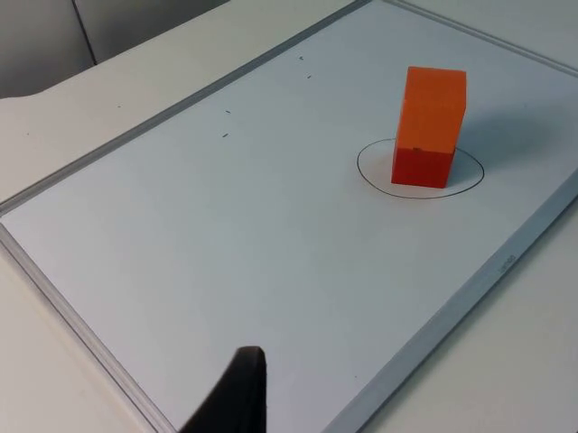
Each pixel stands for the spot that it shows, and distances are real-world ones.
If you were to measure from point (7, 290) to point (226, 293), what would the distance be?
0.625ft

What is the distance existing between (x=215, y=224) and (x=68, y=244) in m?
0.14

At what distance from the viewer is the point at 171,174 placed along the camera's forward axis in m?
0.56

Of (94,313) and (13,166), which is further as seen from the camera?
(13,166)

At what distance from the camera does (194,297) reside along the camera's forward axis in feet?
1.52

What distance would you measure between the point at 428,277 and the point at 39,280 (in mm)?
333

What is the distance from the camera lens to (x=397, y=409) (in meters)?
0.40

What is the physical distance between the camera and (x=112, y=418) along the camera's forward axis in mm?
401

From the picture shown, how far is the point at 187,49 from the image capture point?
2.403ft

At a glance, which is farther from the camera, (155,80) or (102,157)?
(155,80)

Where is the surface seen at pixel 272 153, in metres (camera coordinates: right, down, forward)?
(-0.021, -0.076, 0.575)

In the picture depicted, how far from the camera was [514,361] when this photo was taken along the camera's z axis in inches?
16.31

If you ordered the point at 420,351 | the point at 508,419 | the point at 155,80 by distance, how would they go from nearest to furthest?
the point at 508,419, the point at 420,351, the point at 155,80

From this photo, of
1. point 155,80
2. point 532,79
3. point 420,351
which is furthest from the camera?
point 155,80

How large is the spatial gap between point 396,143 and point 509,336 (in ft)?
0.64

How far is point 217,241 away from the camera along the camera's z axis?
1.644ft

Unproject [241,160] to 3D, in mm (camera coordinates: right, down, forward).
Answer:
(-53, -69, 572)

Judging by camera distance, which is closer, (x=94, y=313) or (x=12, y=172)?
(x=94, y=313)

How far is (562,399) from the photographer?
0.39 metres

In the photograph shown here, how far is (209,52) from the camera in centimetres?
72.2

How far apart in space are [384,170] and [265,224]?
133 mm

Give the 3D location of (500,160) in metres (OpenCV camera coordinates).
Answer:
(0.206, -0.066, 0.551)
